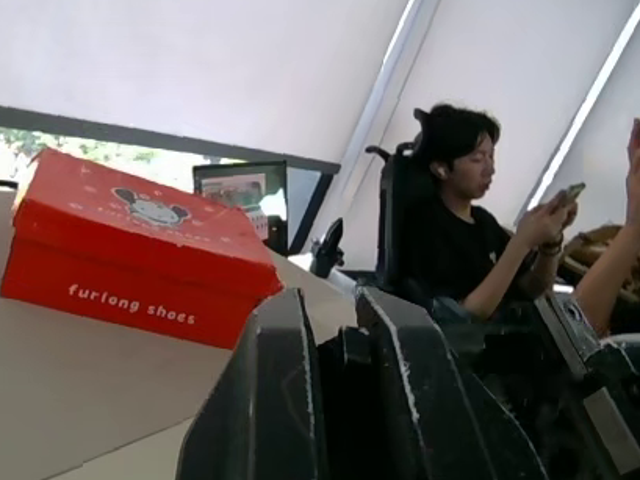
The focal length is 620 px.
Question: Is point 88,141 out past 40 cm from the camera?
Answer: yes

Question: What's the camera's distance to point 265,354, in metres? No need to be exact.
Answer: roughly 0.07 m

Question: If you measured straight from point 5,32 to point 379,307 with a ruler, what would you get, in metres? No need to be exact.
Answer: roughly 0.82 m

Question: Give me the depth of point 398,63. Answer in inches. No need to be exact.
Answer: roughly 63 in

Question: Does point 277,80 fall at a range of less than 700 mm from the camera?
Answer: no

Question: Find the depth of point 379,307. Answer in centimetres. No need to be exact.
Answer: roughly 9 cm

